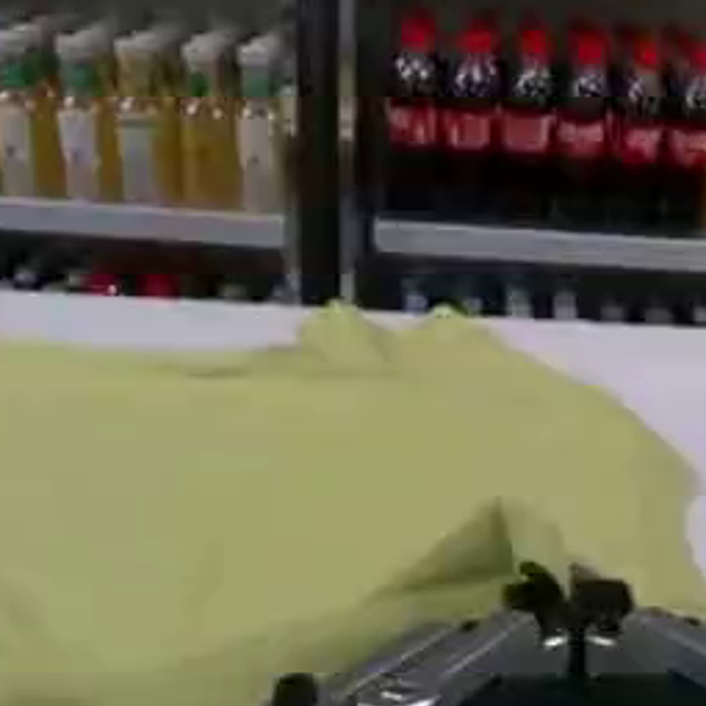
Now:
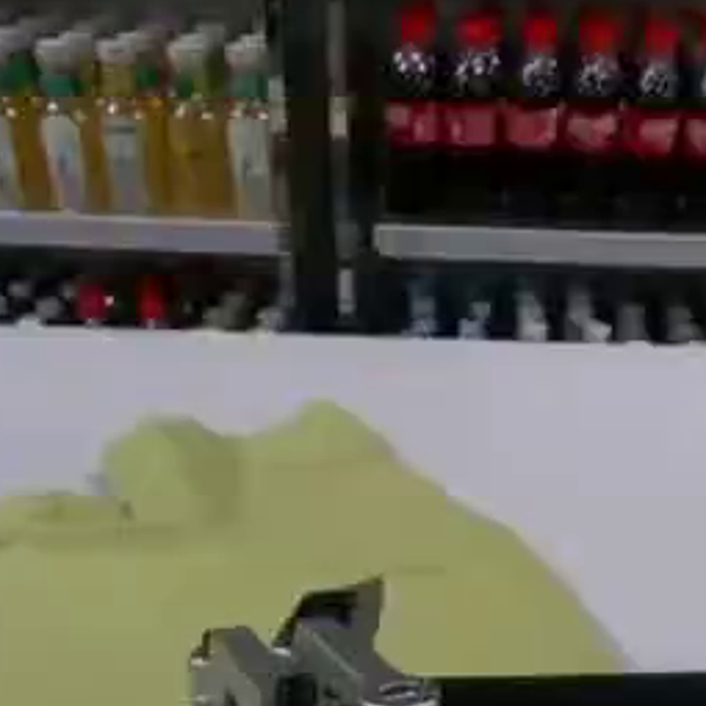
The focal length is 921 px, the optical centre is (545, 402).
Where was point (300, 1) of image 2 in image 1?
[311, 8]
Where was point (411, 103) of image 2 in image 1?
[412, 107]
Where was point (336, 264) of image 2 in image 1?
[338, 258]
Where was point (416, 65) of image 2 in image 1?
[418, 71]
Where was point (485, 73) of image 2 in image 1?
[483, 81]
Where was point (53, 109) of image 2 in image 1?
[70, 103]
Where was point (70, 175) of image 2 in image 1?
[84, 166]
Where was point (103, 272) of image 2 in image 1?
[110, 259]
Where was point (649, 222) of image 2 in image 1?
[632, 226]
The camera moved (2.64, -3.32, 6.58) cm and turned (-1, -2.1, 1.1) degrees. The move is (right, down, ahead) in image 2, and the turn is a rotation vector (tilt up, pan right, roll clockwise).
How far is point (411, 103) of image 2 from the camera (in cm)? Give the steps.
In image 1: (412, 107)
Lens distortion: small
Corrected for the turn = (412, 107) rotated by (1, 2.1, -1.1) degrees = (440, 93)
Shift in x = 440 - 411 = 29 px
Pixels from centre = 440 - 545 = -105 px
Depth = (focal length × move right - pixels from centre × move ahead) / shift = (921 × 2.64 - (-105) × 6.58) / 29 = (2431.44 - (-690.9)) / 29 = 3122.34 / 29 = 107.7 cm
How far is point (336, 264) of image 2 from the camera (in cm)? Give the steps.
In image 1: (338, 258)
Lens distortion: small
Corrected for the turn = (338, 258) rotated by (1, 2.1, -1.1) degrees = (370, 246)
Shift in x = 370 - 336 = 34 px
Pixels from centre = 370 - 545 = -175 px
Depth = (focal length × move right - pixels from centre × move ahead) / shift = (921 × 2.64 - (-175) × 6.58) / 34 = (2431.44 - (-1151.5)) / 34 = 3582.94 / 34 = 105.4 cm
